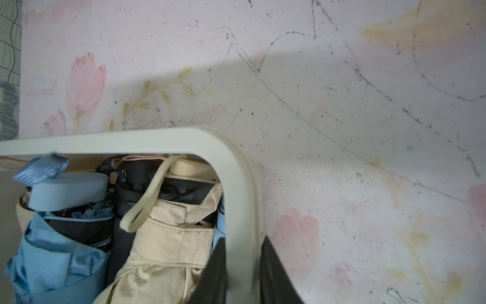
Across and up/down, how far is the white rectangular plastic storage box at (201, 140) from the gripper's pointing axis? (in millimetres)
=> Left 18 mm; up 57 mm.
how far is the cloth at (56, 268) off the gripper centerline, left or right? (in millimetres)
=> Left 144 mm.
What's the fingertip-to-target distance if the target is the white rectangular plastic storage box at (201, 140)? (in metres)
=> About 0.060 m.
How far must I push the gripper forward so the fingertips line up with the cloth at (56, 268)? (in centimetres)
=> About 1.5 cm.
